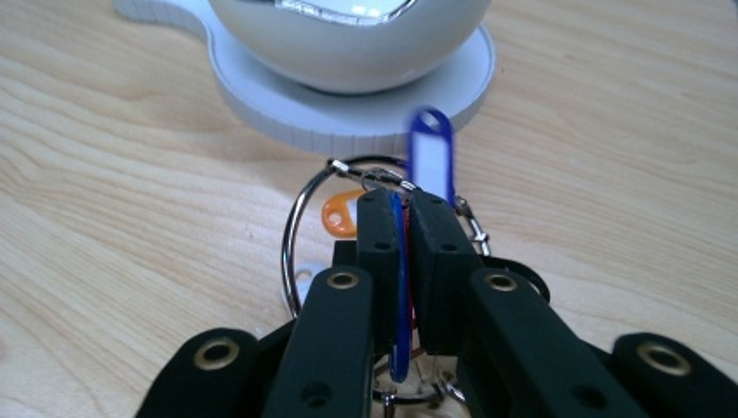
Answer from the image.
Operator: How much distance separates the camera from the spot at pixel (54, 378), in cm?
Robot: The depth is 12.8 centimeters.
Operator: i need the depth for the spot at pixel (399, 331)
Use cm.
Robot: 8.3 centimeters, roughly.
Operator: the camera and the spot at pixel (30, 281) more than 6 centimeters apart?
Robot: Yes.
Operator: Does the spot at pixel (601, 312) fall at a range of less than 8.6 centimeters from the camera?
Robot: No.
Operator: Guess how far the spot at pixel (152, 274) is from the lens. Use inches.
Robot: Roughly 6.0 inches from the viewpoint.
